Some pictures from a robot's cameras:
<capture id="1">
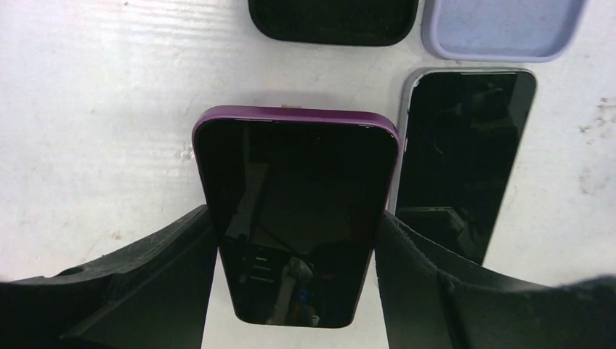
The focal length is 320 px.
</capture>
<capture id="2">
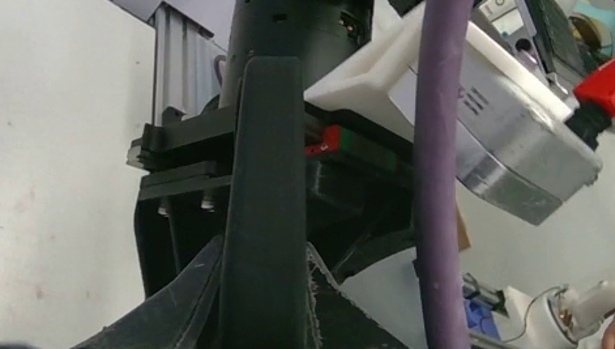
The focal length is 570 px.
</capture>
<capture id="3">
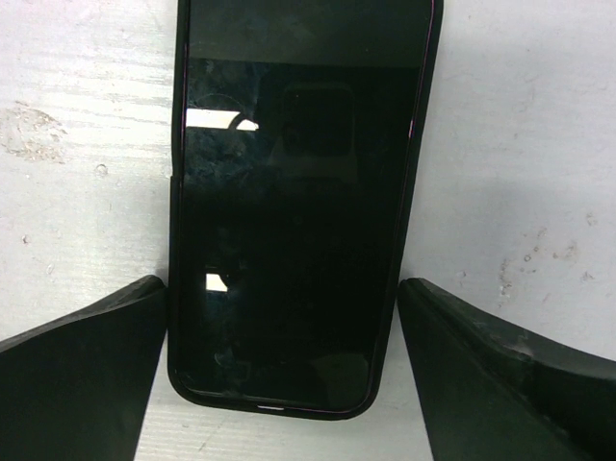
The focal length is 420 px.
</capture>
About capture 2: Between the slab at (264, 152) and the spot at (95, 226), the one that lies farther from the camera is the spot at (95, 226).
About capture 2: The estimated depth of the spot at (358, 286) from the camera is 79.4 cm.
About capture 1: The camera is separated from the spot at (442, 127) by 16.8 cm.
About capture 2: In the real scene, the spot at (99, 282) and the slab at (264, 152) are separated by 44.1 cm, point to point.
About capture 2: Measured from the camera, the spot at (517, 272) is 250.4 cm away.
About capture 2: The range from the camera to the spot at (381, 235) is 19.1 cm.
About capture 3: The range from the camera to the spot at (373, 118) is 12.7 cm.
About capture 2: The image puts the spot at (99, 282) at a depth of 48.9 cm.
